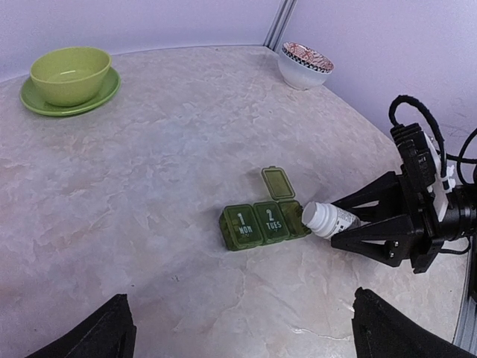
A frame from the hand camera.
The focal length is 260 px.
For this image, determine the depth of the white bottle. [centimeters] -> 23.6
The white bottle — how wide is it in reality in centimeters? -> 3.1
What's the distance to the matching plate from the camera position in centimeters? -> 26.3
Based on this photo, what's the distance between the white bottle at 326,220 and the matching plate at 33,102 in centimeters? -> 38.0
